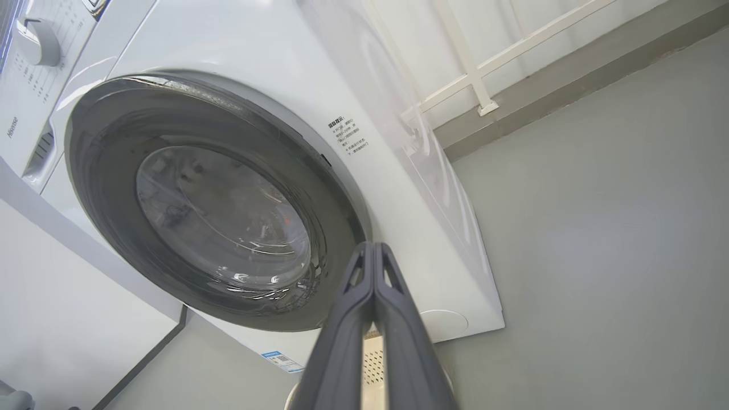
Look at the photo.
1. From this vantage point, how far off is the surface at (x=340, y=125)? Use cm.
Approximately 32.0 centimetres
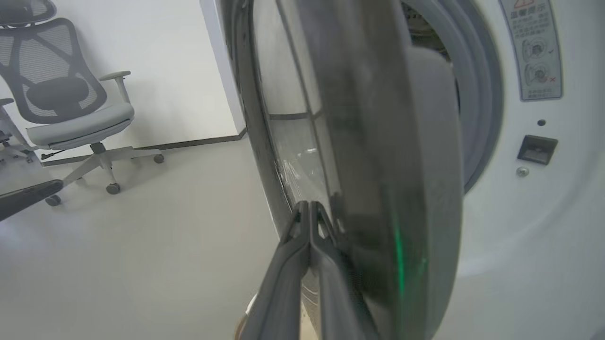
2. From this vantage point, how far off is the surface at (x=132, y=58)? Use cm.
Approximately 141.3 centimetres
